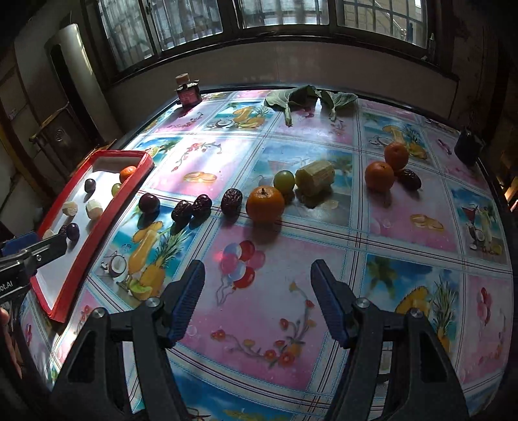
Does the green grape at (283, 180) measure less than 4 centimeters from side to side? yep
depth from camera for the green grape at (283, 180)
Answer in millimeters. Depth: 204 millimeters.
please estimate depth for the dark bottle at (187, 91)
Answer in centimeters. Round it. It's about 41 centimeters away.
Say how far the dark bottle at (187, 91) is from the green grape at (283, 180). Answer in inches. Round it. Looks like 15 inches.
